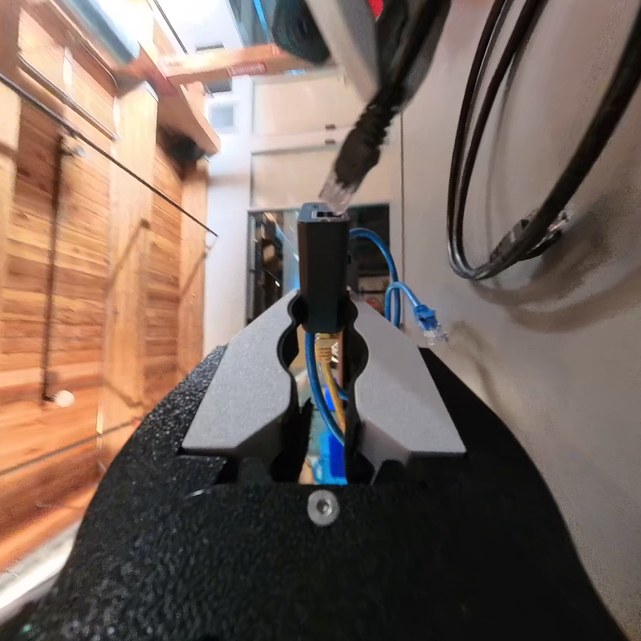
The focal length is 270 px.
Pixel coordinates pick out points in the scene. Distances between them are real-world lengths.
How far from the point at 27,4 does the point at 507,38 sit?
4094 mm

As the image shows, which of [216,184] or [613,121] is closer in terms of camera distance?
[613,121]

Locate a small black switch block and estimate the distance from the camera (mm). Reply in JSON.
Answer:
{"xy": [323, 267], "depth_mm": 108}

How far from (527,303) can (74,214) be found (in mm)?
3630

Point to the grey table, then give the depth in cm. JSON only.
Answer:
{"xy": [520, 398], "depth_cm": 14.0}

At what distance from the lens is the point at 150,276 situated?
3.558m

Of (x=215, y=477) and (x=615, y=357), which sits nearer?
(x=215, y=477)

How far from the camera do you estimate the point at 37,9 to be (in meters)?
2.294

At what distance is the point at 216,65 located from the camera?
116.28 inches

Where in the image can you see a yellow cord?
(327,361)

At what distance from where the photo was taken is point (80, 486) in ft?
8.705

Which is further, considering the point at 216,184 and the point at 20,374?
the point at 216,184

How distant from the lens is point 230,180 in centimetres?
428.4

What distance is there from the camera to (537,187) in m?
0.127

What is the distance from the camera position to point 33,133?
7.426 ft

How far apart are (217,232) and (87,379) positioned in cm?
261.4

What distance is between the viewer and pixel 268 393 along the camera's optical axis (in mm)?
76

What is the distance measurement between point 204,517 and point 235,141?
533.2 centimetres

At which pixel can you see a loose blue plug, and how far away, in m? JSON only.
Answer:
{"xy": [428, 321], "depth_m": 0.187}

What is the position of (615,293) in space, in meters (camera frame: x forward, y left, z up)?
(0.089, -0.098, 0.009)

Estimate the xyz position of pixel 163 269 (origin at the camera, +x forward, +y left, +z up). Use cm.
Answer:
(379.4, 222.1, 72.3)
